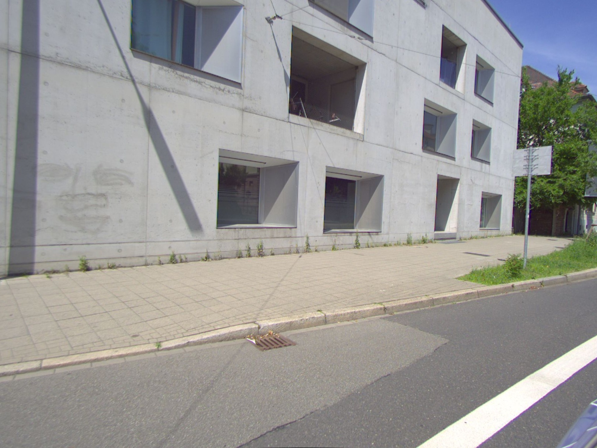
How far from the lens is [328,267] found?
9012mm

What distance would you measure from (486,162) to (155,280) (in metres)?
19.7

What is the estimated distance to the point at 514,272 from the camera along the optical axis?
8891 mm

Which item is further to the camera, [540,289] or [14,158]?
[540,289]

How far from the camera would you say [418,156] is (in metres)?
15.7

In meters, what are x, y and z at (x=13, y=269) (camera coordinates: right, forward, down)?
(-5.03, 6.64, 0.78)

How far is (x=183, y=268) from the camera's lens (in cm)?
804

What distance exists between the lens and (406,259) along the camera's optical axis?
1083 centimetres

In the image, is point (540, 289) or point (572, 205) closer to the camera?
point (540, 289)

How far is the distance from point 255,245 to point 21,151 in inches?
215

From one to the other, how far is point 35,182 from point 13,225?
81 centimetres

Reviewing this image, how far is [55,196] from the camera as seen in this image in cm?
700

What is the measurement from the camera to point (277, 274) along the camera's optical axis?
304 inches

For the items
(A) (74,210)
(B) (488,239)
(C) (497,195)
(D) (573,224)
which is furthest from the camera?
(D) (573,224)

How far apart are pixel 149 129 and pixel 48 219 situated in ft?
8.58

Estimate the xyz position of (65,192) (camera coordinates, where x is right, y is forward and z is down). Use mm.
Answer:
(-4418, 7097, -575)

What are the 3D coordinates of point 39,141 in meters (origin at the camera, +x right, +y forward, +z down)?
(-4.69, 6.77, -1.44)

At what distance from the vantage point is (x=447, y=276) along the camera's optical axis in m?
8.55

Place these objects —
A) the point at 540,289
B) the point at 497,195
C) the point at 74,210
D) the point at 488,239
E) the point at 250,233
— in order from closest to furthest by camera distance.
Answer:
1. the point at 74,210
2. the point at 540,289
3. the point at 250,233
4. the point at 488,239
5. the point at 497,195

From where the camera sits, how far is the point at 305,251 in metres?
11.5

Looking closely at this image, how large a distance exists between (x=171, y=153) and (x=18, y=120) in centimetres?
277

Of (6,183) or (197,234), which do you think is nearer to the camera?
(6,183)

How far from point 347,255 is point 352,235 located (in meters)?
2.13
